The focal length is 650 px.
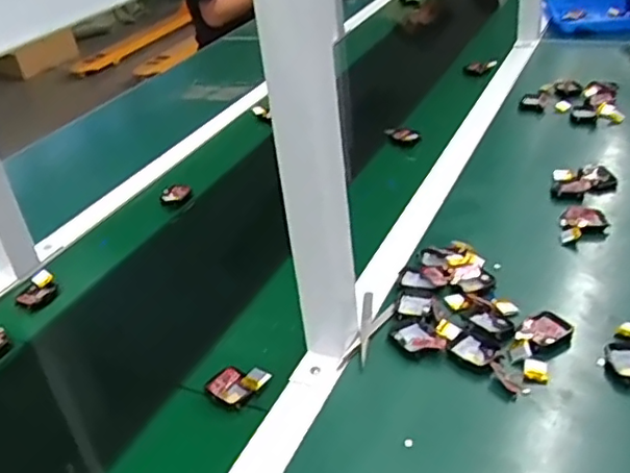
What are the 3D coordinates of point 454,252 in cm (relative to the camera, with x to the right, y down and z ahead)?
(14.8, 1.7, 69.7)

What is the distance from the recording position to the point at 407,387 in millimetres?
565

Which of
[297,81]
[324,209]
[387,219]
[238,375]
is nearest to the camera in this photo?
[297,81]

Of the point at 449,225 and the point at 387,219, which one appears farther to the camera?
the point at 387,219

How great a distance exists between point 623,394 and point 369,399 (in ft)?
0.68

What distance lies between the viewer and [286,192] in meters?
0.53

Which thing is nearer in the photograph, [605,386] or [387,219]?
[605,386]

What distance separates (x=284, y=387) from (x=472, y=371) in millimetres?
167

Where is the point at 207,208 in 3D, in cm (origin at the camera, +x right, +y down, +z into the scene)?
(-16.0, -4.1, 96.4)

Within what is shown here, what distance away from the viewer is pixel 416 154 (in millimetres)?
958

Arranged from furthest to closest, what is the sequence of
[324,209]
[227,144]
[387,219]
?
1. [387,219]
2. [227,144]
3. [324,209]

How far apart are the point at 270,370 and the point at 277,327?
0.194 ft

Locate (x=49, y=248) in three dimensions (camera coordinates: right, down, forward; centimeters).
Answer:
(-34.4, 1.6, 82.9)

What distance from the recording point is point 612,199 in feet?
2.47

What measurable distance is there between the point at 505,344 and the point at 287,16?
341 millimetres

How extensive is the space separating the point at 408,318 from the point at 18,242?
469mm

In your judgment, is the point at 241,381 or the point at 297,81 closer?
the point at 297,81

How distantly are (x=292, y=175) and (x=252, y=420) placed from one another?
21.8 cm

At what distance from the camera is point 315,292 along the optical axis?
0.58 metres

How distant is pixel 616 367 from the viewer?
0.56 meters

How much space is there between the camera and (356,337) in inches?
24.59

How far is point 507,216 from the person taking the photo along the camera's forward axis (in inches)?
29.74

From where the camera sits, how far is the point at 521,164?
89.1 centimetres
